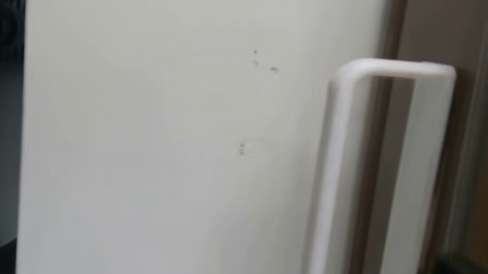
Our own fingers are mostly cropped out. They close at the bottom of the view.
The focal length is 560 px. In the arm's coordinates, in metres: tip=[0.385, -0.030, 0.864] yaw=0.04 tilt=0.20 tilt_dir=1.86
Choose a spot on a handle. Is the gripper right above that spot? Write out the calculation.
Handle: at (435, 79)
Spot straight below the gripper: (202, 133)
Offset right in the picture ≈ 0.072 m
Offset up in the picture ≈ 0.033 m
Picture right, in the arm's axes = (cos(yaw), sin(yaw)) = (cos(0.04), sin(0.04)) = (0.999, 0.040)
Picture up, in the arm's axes = (-sin(yaw), cos(yaw)) = (-0.040, 0.999)
Move = offset right * picture right + offset up * picture up = 0.072 * (0.999, 0.040) + 0.033 * (-0.040, 0.999) = (0.071, 0.036) m
Goal = tip + move = (0.385, -0.030) + (0.071, 0.036) = (0.456, 0.006) m
Distance to move = sqrt(0.071^2 + 0.036^2) = 0.080 m
Lined up (within 0.02 m)? 0.080 >= 0.02, so no
